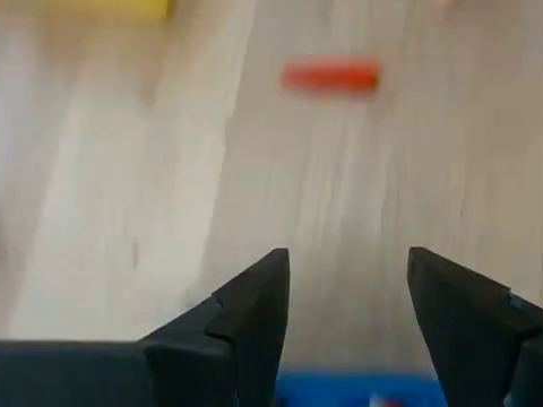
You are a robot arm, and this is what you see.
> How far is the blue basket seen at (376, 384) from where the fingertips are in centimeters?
It measures 6.0 cm.
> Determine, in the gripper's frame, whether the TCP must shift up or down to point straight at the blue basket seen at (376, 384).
It's down.
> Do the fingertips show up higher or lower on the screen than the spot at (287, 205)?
The fingertips are lower in the frame.
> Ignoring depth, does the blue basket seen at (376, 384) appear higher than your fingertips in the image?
No.
